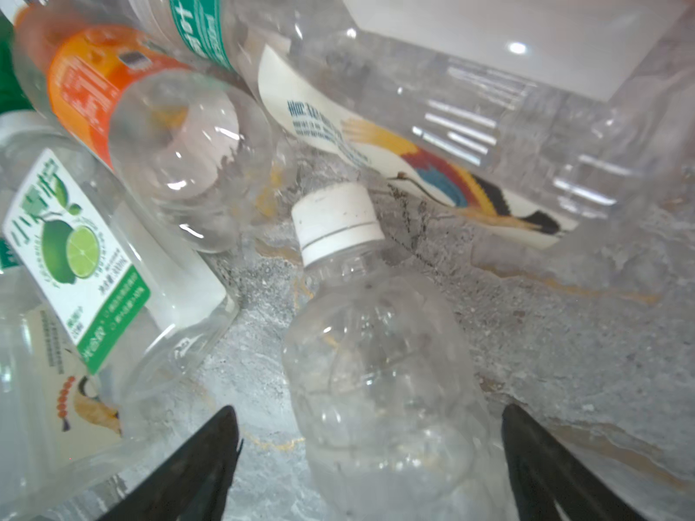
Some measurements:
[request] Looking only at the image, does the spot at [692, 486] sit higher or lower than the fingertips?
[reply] lower
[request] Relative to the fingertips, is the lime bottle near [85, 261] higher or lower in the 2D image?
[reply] higher
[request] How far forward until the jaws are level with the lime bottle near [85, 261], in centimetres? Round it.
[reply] approximately 6 centimetres
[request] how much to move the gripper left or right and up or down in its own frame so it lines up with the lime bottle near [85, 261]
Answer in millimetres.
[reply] left: 129 millimetres, up: 24 millimetres
